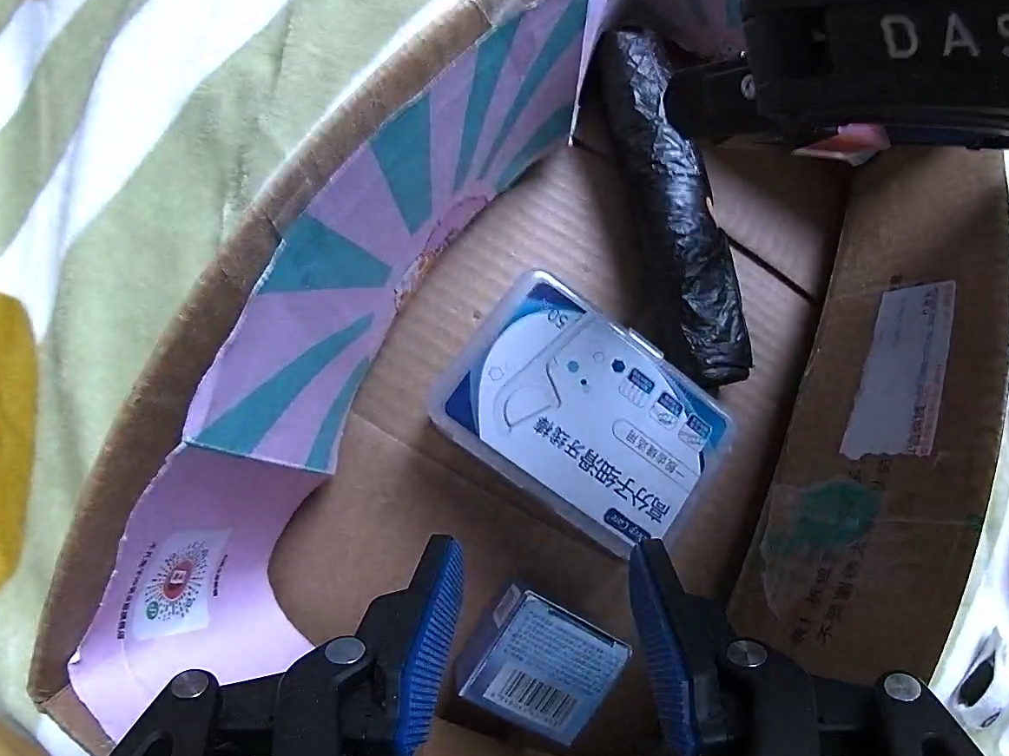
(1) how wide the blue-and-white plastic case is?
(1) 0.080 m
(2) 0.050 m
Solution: (1) 0.080 m
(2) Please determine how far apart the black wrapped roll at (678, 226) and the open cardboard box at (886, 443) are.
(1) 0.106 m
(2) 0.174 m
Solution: (1) 0.106 m
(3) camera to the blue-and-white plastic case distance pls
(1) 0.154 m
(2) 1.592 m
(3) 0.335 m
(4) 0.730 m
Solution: (1) 0.154 m
